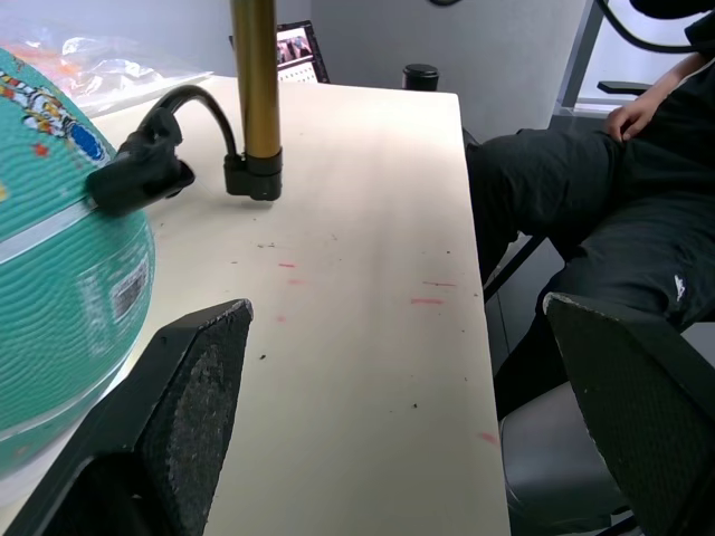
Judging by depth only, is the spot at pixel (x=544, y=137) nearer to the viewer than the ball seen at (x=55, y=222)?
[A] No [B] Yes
A
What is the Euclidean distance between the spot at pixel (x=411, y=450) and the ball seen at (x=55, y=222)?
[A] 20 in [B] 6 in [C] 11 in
B
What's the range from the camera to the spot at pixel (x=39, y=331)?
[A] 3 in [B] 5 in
B
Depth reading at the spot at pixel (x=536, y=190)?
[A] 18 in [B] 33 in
B
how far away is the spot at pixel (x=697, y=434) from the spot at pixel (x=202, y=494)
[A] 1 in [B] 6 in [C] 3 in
C
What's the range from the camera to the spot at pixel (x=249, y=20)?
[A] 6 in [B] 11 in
B
